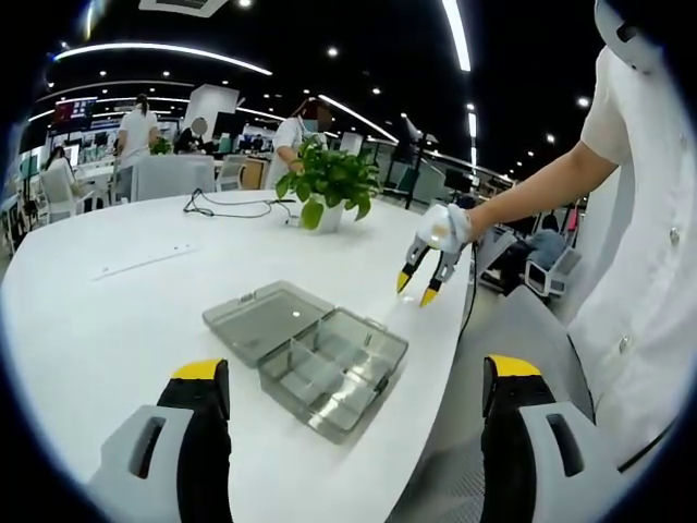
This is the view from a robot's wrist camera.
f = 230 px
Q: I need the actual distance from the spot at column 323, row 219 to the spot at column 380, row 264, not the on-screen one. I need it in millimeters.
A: 243mm
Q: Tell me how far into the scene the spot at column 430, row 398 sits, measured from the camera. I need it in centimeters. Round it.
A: 26cm
